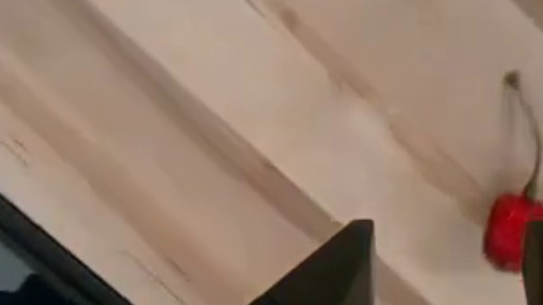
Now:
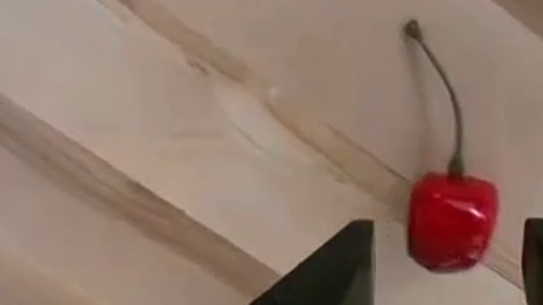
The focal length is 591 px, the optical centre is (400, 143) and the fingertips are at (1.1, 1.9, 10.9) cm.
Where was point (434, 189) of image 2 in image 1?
[511, 205]
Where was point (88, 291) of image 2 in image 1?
[211, 237]
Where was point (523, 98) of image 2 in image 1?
out of view
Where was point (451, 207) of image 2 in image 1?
[522, 221]
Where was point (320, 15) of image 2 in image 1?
[440, 57]
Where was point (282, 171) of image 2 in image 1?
[388, 171]
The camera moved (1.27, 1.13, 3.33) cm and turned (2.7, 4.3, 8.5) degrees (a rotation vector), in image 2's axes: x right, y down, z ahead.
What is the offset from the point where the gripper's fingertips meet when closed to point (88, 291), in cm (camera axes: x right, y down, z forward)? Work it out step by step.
Same point in image 1: (211, 237)
Lens distortion: small
Corrected for the turn = (211, 237) rotated by (-2.7, -4.3, -8.5) degrees = (178, 300)
Shift in x = 178 - 88 = 90 px
Pixels from centre = 178 - 400 = -222 px
Depth = (focal length * move right - pixels from centre * move ahead) / shift = (591 * 1.27 - (-222) * 3.33) / 90 = (750.57 - (-739.26)) / 90 = 1489.83 / 90 = 16.6 cm
Right of the camera = (x - centre x) * depth / focal length = (88 - 400) * 16.6 / 591 = -8.8 cm
Down from the camera = (y - centre y) * depth / focal length = (291 - 143) * 16.6 / 591 = 4.2 cm
Offset = (right, down, depth) - fingertips = (-8.8, 4.2, 16.6) - (1.1, 1.9, 10.9) = (-9.9, 2.3, 5.7) cm
Would closing now pinch that exact spot? no
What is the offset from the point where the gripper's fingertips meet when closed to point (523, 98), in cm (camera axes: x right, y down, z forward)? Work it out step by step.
Same point in image 1: out of view, so can't triangulate
Estimated depth ~ 12.8 cm
Right of the camera = (x - centre x) * depth / focal length = (523 - 400) * 12.8 / 591 = 2.7 cm
Down from the camera = (y - centre y) * depth / focal length = (98 - 143) * 12.8 / 591 = -1.0 cm
Offset = (right, down, depth) - fingertips = (2.7, -1.0, 12.8) - (1.1, 1.9, 10.9) = (1.6, -2.9, 1.9) cm
Would closing now pinch that exact spot? no
